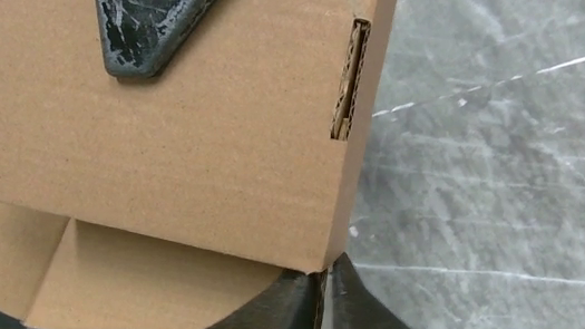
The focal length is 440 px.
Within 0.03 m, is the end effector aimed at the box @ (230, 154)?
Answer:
No.
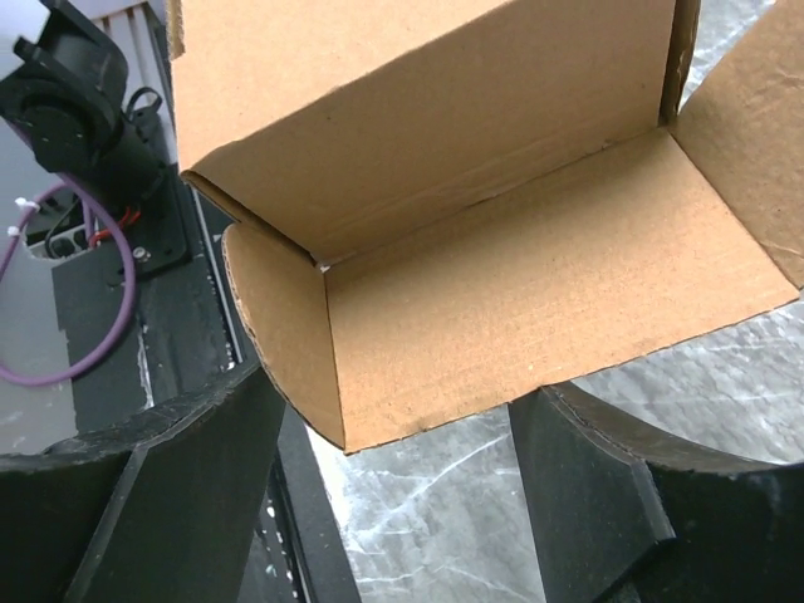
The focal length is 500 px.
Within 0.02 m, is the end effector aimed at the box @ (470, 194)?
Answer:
No.
